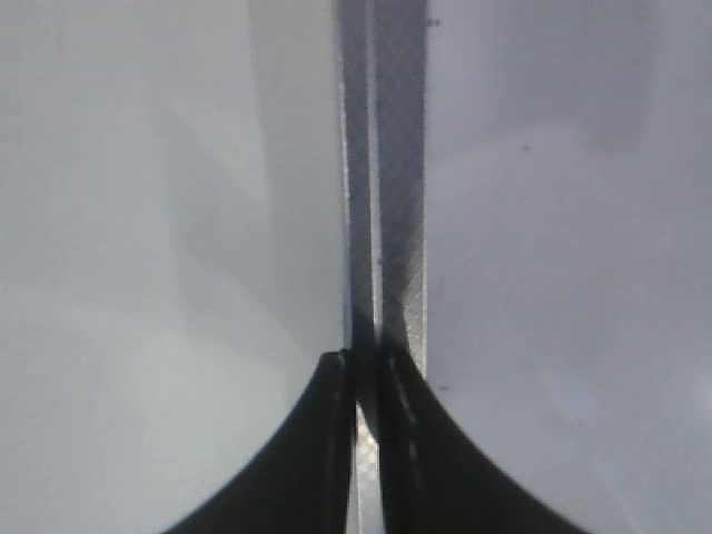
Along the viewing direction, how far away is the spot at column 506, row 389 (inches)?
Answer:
approximately 4.9 inches
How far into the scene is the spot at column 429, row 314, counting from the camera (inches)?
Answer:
approximately 4.6 inches
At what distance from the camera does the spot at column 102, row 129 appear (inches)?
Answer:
approximately 4.2 inches
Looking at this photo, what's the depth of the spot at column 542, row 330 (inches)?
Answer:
approximately 4.7 inches
